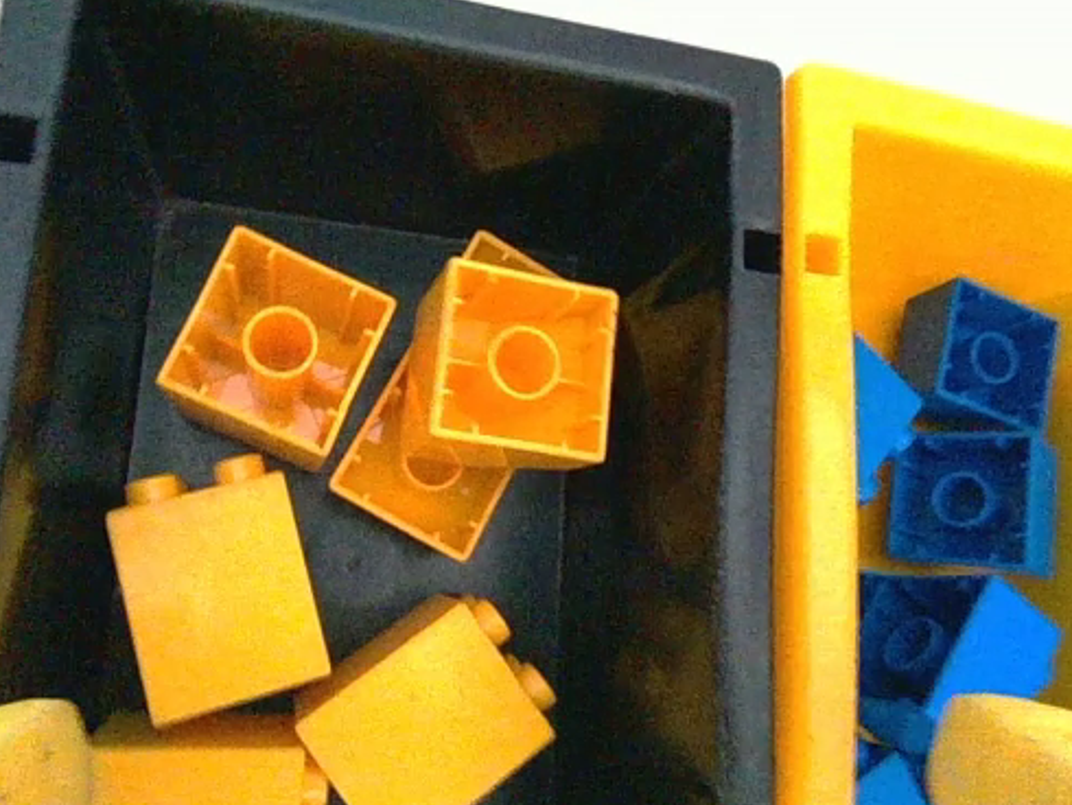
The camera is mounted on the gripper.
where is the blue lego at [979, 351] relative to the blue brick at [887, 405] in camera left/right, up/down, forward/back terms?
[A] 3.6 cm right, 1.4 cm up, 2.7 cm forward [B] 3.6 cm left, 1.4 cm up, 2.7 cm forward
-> [A] 3.6 cm right, 1.4 cm up, 2.7 cm forward
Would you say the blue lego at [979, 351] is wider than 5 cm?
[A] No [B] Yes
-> [A] No
